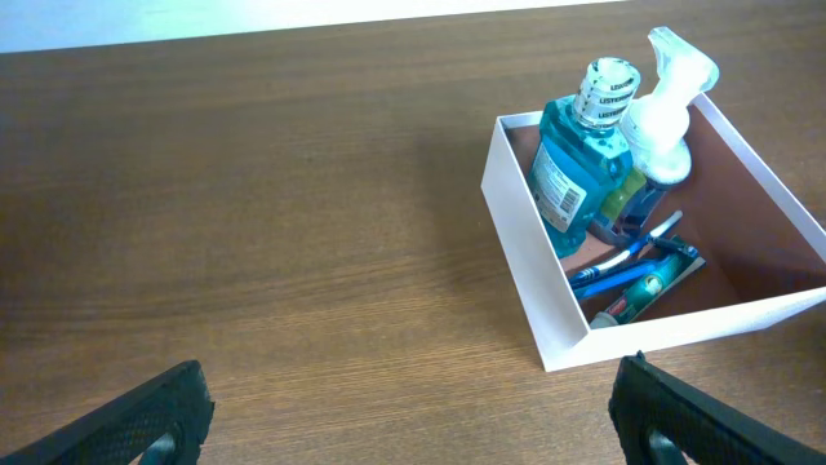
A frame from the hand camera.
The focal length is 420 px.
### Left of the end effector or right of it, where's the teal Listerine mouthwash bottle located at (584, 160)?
That's right.

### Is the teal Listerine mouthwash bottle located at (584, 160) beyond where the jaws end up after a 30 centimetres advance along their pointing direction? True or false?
false

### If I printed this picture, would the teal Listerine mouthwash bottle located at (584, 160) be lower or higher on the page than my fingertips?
In the picture, the teal Listerine mouthwash bottle located at (584, 160) appears higher than the fingertips.

